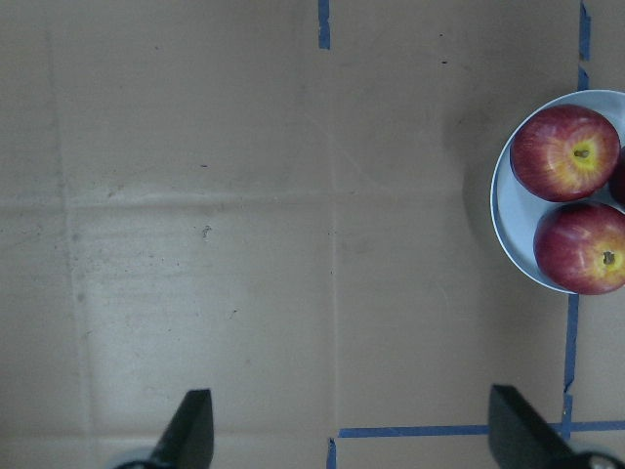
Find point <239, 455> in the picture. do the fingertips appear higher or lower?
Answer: Higher
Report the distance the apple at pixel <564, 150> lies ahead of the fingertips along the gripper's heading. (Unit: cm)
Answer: 20.1cm
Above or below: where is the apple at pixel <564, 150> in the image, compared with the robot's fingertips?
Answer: Above
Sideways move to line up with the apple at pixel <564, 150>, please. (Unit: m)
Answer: Right 0.180m
